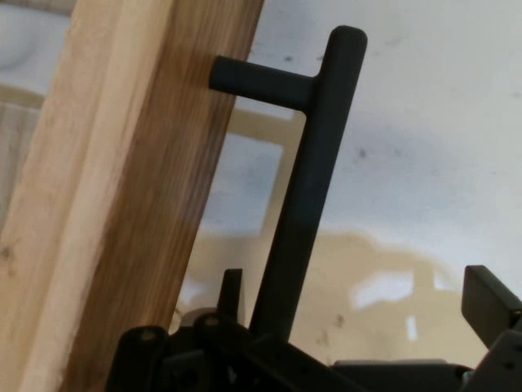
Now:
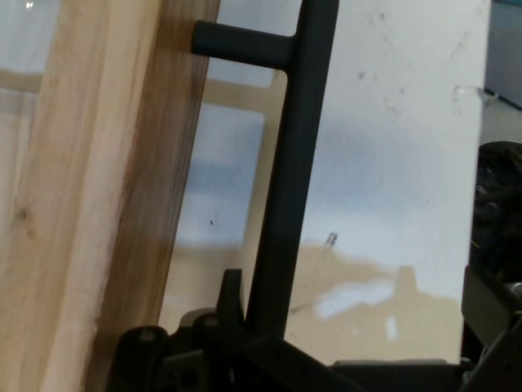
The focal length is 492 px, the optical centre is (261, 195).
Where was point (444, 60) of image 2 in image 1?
out of view
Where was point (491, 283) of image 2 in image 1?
on the gripper
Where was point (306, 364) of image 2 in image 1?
on the gripper
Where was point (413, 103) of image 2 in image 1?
out of view
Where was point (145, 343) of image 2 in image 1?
on the gripper
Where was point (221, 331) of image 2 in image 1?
on the gripper
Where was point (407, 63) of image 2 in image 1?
out of view
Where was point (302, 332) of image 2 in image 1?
out of view
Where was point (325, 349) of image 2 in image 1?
out of view
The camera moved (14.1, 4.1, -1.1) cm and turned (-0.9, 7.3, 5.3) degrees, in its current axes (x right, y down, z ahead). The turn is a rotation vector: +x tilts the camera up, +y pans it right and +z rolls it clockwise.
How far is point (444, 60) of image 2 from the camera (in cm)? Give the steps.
In image 1: out of view, so can't triangulate
Depth by eye ≈ 27.3 cm
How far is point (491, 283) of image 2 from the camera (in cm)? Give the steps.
In image 1: it moves with the camera, so can't triangulate
Depth by eye ≈ 15.3 cm
